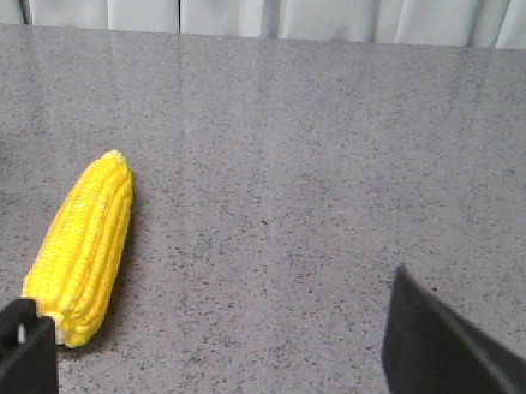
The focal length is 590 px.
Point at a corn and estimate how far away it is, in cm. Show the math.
Location: (69, 282)
Endpoints: (47, 235), (120, 258)
Apparent size = sqrt((120 - 47)^2 + (258 - 235)^2) = 77 px
Physical size ≈ 4.7 cm
Depth = focal length * physical size / apparent size = 590 * 4.7 / 77 = 36.0 cm
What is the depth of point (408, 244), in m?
0.432
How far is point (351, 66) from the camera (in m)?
0.676
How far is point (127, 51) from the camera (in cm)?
70.2
